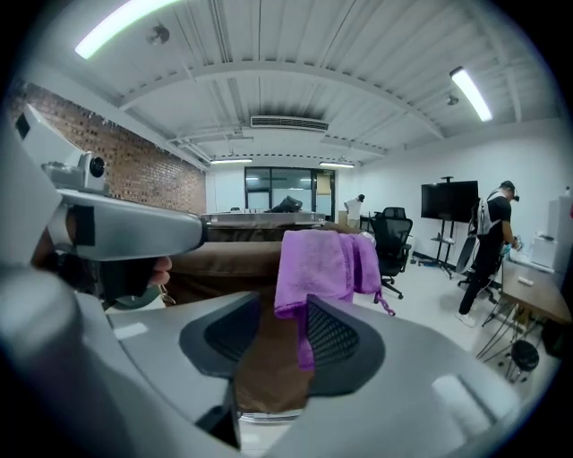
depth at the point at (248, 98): 1964 millimeters
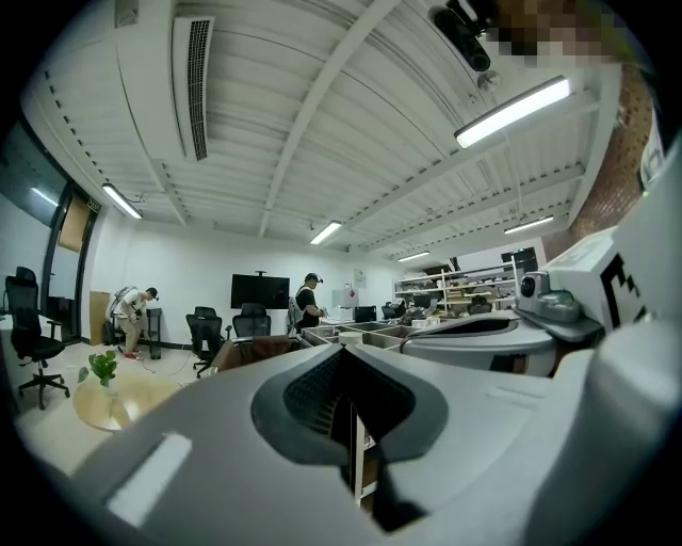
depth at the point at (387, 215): 3358 millimeters
